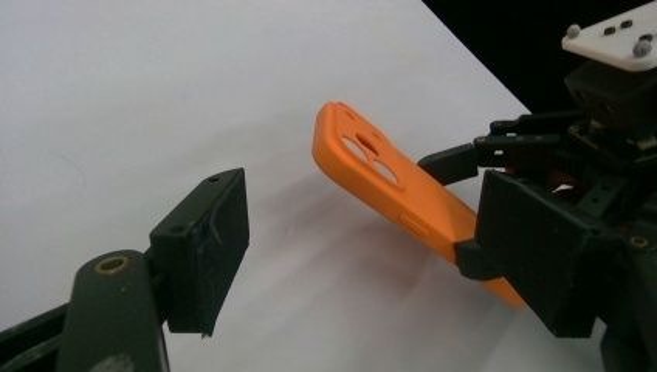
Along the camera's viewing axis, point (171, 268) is three inches out.
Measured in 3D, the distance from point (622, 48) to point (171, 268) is eight inches.
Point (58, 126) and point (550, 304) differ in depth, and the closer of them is point (550, 304).
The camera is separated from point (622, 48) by six inches.
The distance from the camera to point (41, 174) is seven inches.
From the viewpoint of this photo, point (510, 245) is three inches away.
